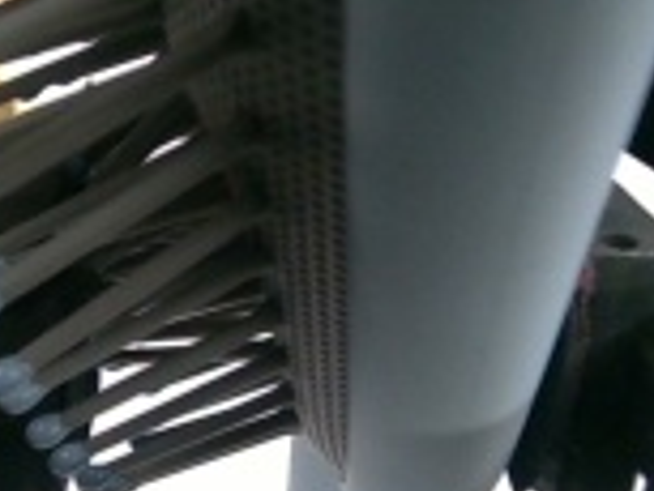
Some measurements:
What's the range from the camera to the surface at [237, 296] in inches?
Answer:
Approximately 3.2 inches.
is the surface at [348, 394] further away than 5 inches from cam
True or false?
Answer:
False.
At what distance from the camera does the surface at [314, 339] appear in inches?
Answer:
Approximately 3.1 inches.
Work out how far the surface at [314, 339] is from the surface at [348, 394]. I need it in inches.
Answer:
Approximately 0.2 inches.
